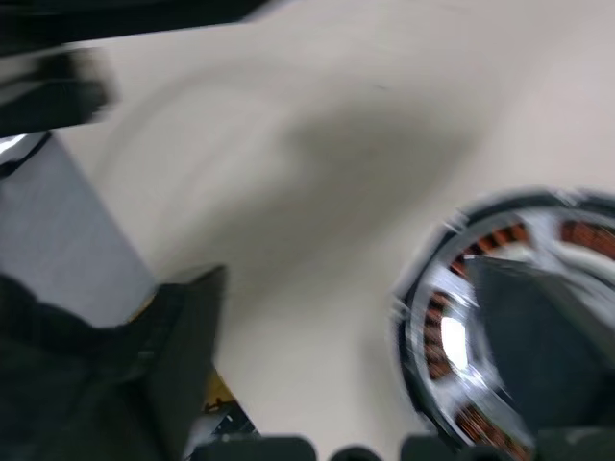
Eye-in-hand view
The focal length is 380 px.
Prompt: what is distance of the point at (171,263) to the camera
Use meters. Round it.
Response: 0.19 m

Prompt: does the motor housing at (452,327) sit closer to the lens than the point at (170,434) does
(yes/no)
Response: no

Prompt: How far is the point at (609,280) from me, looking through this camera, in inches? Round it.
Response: 4 in

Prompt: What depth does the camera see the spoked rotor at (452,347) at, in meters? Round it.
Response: 0.12 m

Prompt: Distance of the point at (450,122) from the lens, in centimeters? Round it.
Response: 16 cm

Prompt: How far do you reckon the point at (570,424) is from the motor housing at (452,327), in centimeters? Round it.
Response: 5 cm

